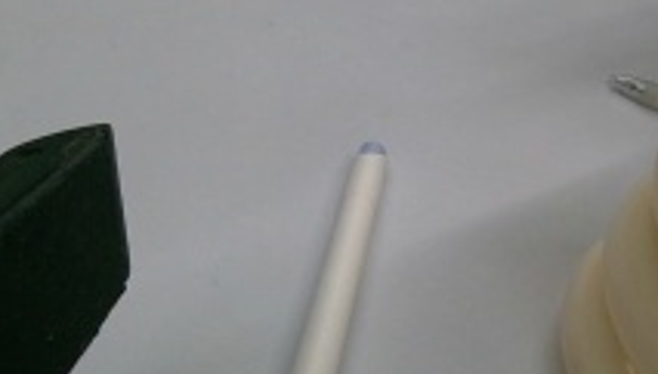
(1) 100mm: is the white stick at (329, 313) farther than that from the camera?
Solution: Yep.
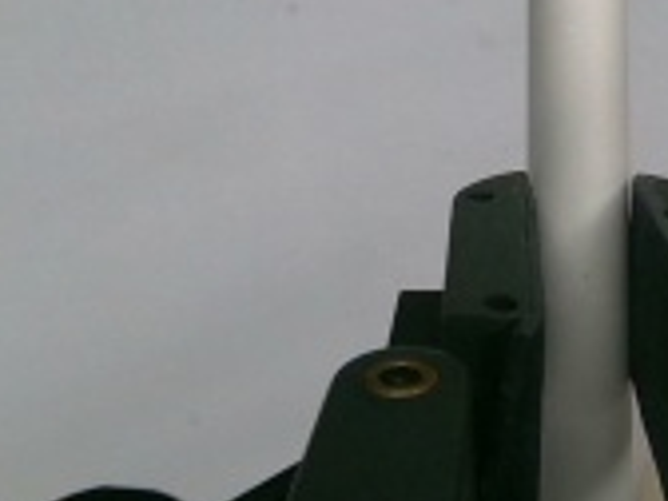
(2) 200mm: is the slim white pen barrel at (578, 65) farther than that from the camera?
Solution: Nope.
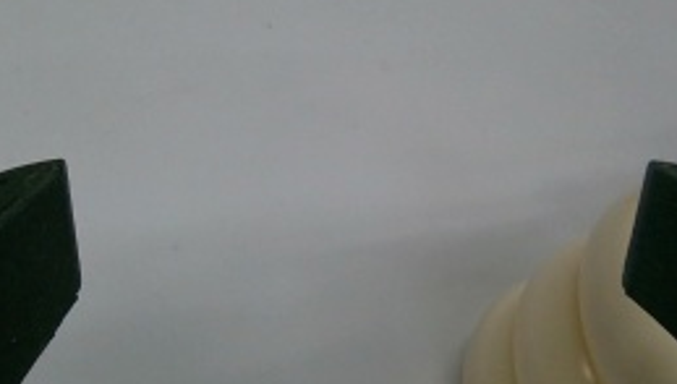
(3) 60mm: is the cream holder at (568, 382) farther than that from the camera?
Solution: Yep.
